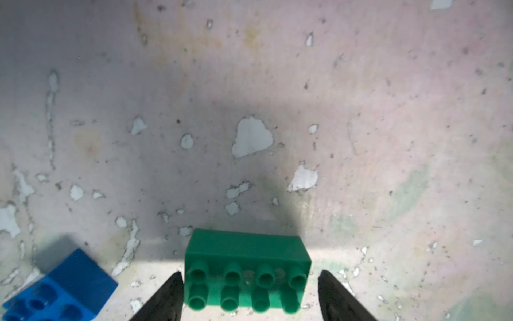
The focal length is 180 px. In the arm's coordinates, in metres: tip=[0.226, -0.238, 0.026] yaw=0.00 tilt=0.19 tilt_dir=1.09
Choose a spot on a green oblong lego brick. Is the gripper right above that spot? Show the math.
Green oblong lego brick: at (247, 268)
Going straight down, the gripper lands at: (250, 273)
Gap right in the picture ≈ -0.002 m
Gap up in the picture ≈ 0.008 m
Picture right, in the arm's axes = (cos(yaw), sin(yaw)) = (cos(0.00), sin(0.00)) = (1.000, 0.000)
Picture up, in the arm's axes = (-sin(yaw), cos(yaw)) = (0.000, 1.000)
Move = gap right × picture right + gap up × picture up = -0.002 × (1.000, 0.000) + 0.008 × (0.000, 1.000) = (-0.002, 0.008) m
Goal = tip + move = (0.226, -0.238) + (-0.002, 0.008) = (0.224, -0.230) m
Length of the move = √((-0.002)² + 0.008²) = 0.008 m
Lined up (within 0.02 m)? 0.008 < 0.02, so yes
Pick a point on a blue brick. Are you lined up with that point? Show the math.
Blue brick: at (61, 286)
Going straight down, the gripper lands at: (250, 273)
Gap right in the picture ≈ -0.093 m
Gap up in the picture ≈ 0.002 m
Picture right, in the arm's axes = (cos(yaw), sin(yaw)) = (cos(0.00), sin(0.00)) = (1.000, 0.000)
Picture up, in the arm's axes = (-sin(yaw), cos(yaw)) = (0.000, 1.000)
Move = gap right × picture right + gap up × picture up = -0.093 × (1.000, 0.000) + 0.002 × (0.000, 1.000) = (-0.093, 0.002) m
Goal = tip + move = (0.226, -0.238) + (-0.093, 0.002) = (0.133, -0.236) m
Length of the move = √((-0.093)² + 0.002²) = 0.093 m
Lined up (within 0.02 m)? 0.093 ≥ 0.02, so no
